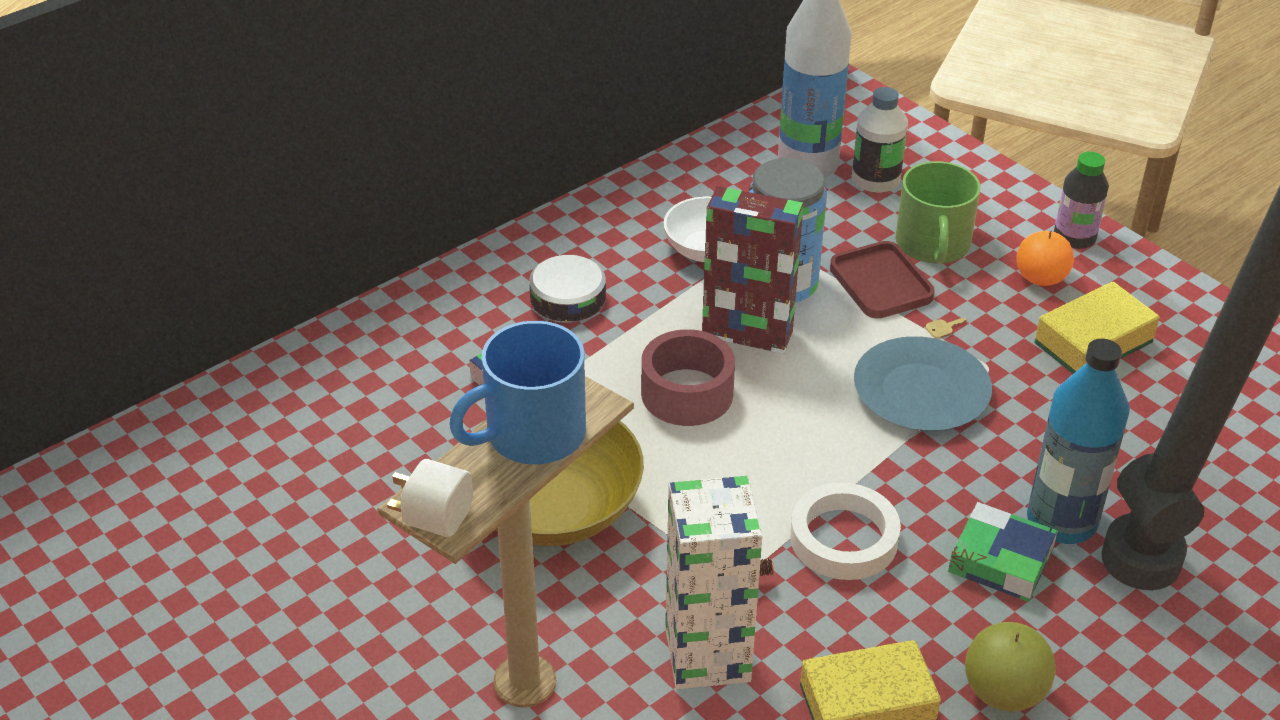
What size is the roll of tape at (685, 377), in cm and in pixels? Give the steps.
Physical size ≈ 9.5 cm
Edge pixels: (641, 377), (733, 377)
Size in pixels = 733 − 641 = 92 px
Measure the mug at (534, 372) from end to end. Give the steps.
Physical size ≈ 11.0 cm
Edge pixels: (507, 457), (551, 323)
Size in pixels = √((551 − 507)² + (457 − 323)²) = 141 px
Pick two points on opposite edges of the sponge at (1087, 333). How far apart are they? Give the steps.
Physical size ≈ 12.1 cm
Edge pixels: (1047, 353), (1145, 306)
Size in pixels = √((1145 − 1047)² + (353 − 306)²) = 109 px
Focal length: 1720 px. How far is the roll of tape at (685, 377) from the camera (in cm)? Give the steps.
Depth = focal length × physical size ÷ size in pixels = 1720 × 9.5 ÷ 92 = 177.6 cm
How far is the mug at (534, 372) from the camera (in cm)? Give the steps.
Depth = focal length × physical size ÷ size in pixels = 1720 × 11.0 ÷ 141 = 134.2 cm
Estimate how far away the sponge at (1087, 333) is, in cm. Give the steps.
Depth = focal length × physical size ÷ size in pixels = 1720 × 12.1 ÷ 109 = 190.9 cm
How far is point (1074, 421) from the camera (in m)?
1.572
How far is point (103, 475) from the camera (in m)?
1.735
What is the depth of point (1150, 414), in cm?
180.7
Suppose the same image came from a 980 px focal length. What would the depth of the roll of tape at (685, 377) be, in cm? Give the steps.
Depth = focal length × physical size ÷ size in pixels = 980 × 9.5 ÷ 92 = 101.2 cm
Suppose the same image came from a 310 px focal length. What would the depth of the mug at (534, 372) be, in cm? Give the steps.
Depth = focal length × physical size ÷ size in pixels = 310 × 11.0 ÷ 141 = 24.2 cm
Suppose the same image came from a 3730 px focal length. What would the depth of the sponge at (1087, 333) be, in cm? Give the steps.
Depth = focal length × physical size ÷ size in pixels = 3730 × 12.1 ÷ 109 = 414.1 cm
